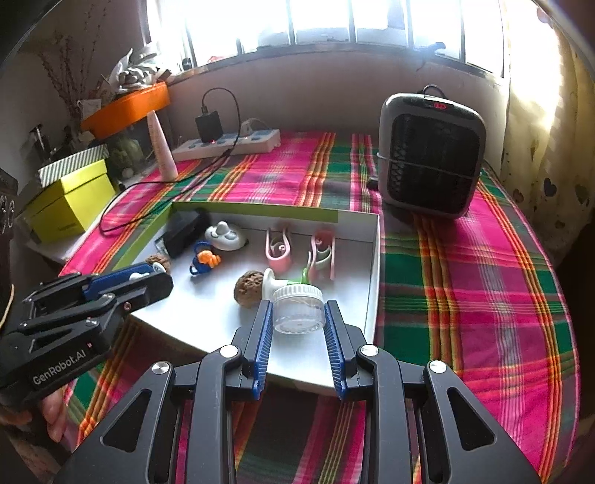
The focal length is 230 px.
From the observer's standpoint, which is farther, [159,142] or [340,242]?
[159,142]

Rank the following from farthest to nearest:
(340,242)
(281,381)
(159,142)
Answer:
(159,142) > (340,242) > (281,381)

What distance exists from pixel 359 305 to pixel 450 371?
0.11m

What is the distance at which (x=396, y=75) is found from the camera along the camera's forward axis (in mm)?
364

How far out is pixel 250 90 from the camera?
45.8 cm

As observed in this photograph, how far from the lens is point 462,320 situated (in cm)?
14.5

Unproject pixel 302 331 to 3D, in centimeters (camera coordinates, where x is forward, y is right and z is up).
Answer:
(11.1, 0.4, -4.1)

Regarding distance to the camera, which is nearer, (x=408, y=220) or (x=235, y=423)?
(x=235, y=423)

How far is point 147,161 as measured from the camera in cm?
49.1

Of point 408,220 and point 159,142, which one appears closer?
point 408,220

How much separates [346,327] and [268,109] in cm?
55.3

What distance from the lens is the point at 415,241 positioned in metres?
0.21

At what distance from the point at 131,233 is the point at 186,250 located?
0.455ft

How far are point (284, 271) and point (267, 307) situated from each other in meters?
0.09

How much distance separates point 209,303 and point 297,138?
394mm

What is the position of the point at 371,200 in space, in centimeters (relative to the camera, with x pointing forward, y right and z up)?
(26.1, 9.1, 5.9)

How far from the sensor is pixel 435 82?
0.34 meters

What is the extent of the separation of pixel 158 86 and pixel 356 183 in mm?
565

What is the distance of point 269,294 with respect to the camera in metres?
0.15

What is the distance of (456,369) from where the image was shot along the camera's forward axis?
0.12 meters

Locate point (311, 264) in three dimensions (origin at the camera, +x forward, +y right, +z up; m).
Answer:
(0.183, 0.012, -0.011)

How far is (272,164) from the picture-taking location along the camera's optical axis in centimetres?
36.2

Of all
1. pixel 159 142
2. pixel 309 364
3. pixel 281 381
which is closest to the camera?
pixel 281 381
